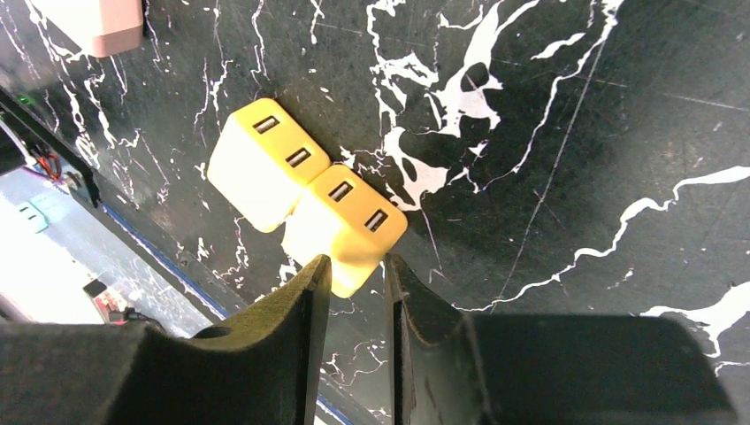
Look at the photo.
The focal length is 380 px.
> how far r the fingers from the yellow plug seen at (345, 223)
[mm]
16 mm.
